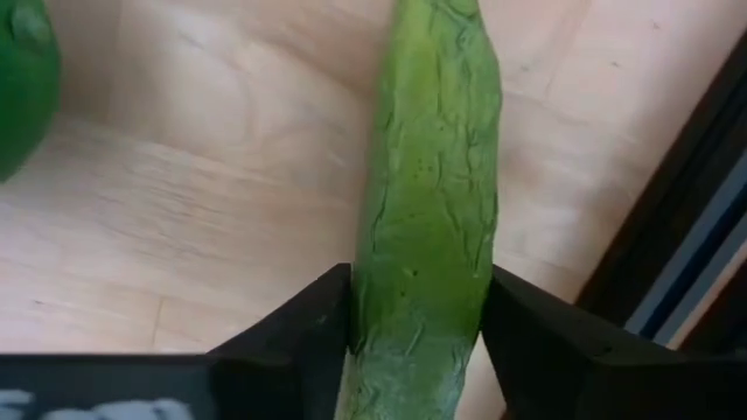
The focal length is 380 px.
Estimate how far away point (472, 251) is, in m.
0.082
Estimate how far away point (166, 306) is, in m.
0.113
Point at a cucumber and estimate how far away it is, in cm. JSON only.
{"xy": [424, 258], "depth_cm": 8.2}
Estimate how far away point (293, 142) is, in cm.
9.9
